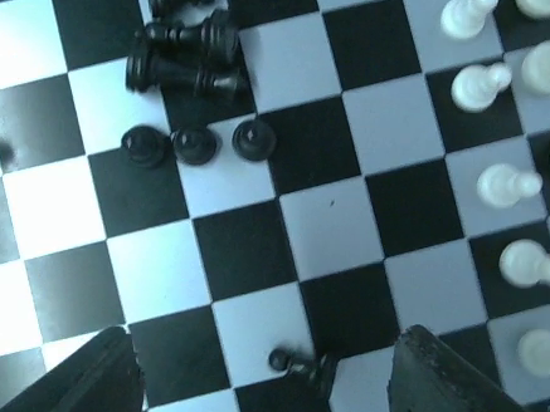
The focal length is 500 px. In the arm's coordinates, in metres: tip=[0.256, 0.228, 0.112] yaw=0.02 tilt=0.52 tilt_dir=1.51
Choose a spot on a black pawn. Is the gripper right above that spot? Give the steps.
Black pawn: at (252, 141)
Where the gripper would land: (255, 288)
Error right in the image ≈ -0.002 m
Error up in the image ≈ 0.052 m
Image right, in the arm's axes = (cos(yaw), sin(yaw)) = (cos(0.02), sin(0.02)) = (1.000, 0.020)
Image up, in the arm's axes = (-sin(yaw), cos(yaw)) = (-0.020, 1.000)
Move = error right × image right + error up × image up = -0.002 × (1.000, 0.020) + 0.052 × (-0.020, 1.000) = (-0.003, 0.052) m
Target = tip + move = (0.256, 0.228) + (-0.003, 0.052) = (0.253, 0.280) m
Distance to move = √((-0.003)² + 0.052²) = 0.052 m
Lined up (within 0.02 m)? 0.052 ≥ 0.02, so no
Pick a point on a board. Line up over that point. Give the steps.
Board: at (341, 241)
Where the gripper would land: (255, 288)
Error right in the image ≈ 0.030 m
Error up in the image ≈ 0.017 m
Image right, in the arm's axes = (cos(yaw), sin(yaw)) = (cos(0.02), sin(0.02)) = (1.000, 0.020)
Image up, in the arm's axes = (-sin(yaw), cos(yaw)) = (-0.020, 1.000)
Move = error right × image right + error up × image up = 0.030 × (1.000, 0.020) + 0.017 × (-0.020, 1.000) = (0.030, 0.018) m
Target = tip + move = (0.256, 0.228) + (0.030, 0.018) = (0.286, 0.246) m
Distance to move = √(0.030² + 0.018²) = 0.035 m
Already lined up (within 0.02 m)? 0.035 ≥ 0.02, so no
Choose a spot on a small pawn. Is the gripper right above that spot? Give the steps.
Small pawn: at (465, 14)
Where the gripper would land: (255, 288)
Error right in the image ≈ 0.073 m
Error up in the image ≈ 0.099 m
Image right, in the arm's axes = (cos(yaw), sin(yaw)) = (cos(0.02), sin(0.02)) = (1.000, 0.020)
Image up, in the arm's axes = (-sin(yaw), cos(yaw)) = (-0.020, 1.000)
Move = error right × image right + error up × image up = 0.073 × (1.000, 0.020) + 0.099 × (-0.020, 1.000) = (0.071, 0.100) m
Target = tip + move = (0.256, 0.228) + (0.071, 0.100) = (0.327, 0.328) m
Distance to move = √(0.071² + 0.100²) = 0.123 m
Lined up (within 0.02 m)? 0.123 ≥ 0.02, so no
